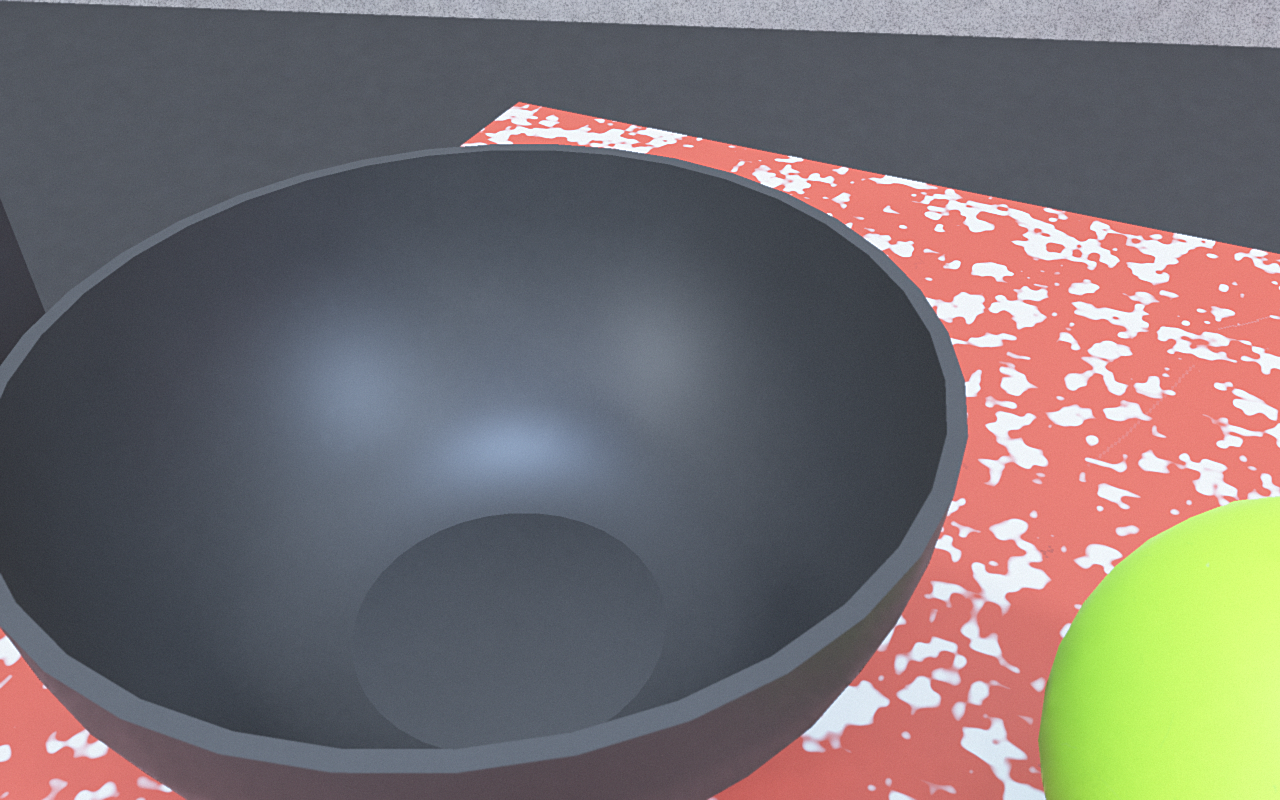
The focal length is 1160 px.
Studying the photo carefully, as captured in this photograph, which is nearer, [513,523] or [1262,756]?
[1262,756]

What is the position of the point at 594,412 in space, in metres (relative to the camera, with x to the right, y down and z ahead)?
(-0.010, 0.003, 0.253)

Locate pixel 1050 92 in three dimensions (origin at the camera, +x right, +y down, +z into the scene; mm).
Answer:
(946, -708, 2675)

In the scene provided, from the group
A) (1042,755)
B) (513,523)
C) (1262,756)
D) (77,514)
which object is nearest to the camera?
(1262,756)

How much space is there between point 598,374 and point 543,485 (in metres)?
0.03

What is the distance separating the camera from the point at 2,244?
0.63 meters

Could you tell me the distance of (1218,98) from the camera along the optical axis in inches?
103.91

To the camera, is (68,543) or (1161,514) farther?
(1161,514)

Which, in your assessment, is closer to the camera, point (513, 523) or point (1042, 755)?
point (1042, 755)

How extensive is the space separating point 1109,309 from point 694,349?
0.433 feet

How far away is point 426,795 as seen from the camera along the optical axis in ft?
0.42

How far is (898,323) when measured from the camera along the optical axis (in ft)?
0.66

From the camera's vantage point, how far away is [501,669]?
0.21 m

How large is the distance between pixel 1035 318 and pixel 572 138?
0.17 meters

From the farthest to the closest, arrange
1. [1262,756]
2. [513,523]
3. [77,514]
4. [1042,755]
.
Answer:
[513,523]
[77,514]
[1042,755]
[1262,756]

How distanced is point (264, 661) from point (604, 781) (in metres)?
0.10

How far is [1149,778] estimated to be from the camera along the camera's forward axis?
0.460 ft

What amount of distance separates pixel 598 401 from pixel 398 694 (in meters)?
0.08

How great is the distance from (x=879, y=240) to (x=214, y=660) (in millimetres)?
220

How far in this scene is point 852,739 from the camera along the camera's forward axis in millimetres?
205

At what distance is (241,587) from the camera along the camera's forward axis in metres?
0.22

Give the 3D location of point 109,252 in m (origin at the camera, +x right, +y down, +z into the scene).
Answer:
(-0.986, -0.274, 2.159)

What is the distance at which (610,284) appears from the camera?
9.87 inches
